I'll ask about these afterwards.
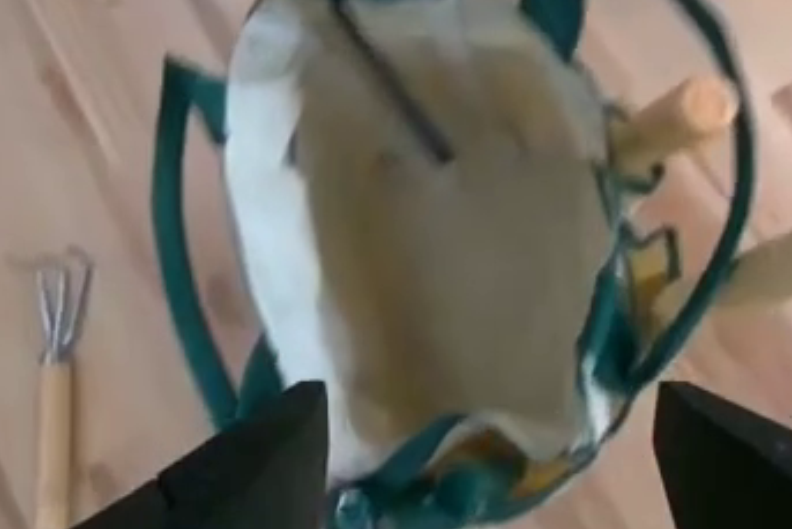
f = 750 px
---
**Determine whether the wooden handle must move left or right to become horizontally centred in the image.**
right

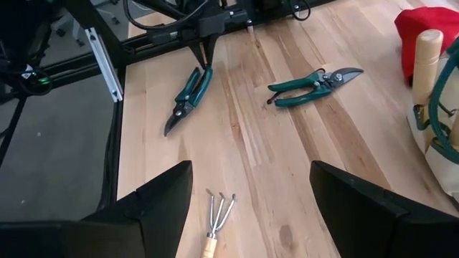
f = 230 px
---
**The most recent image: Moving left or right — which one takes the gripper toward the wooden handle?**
right

